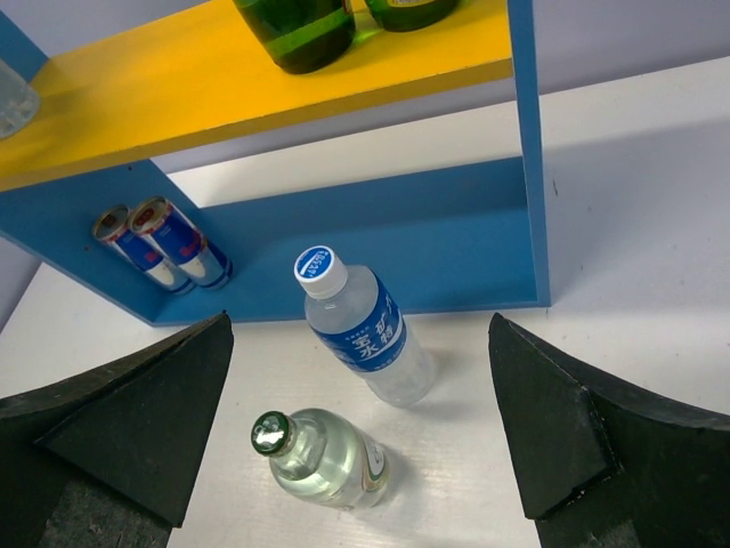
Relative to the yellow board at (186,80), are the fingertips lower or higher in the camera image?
lower
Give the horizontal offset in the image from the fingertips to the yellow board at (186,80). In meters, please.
0.142 meters to the left
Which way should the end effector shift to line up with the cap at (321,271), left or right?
left
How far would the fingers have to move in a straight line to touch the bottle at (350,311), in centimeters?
15.9 centimeters
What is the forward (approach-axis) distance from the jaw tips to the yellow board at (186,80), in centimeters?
25.1 centimeters
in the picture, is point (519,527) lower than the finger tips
yes
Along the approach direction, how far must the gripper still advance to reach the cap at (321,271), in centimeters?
10.2 centimeters
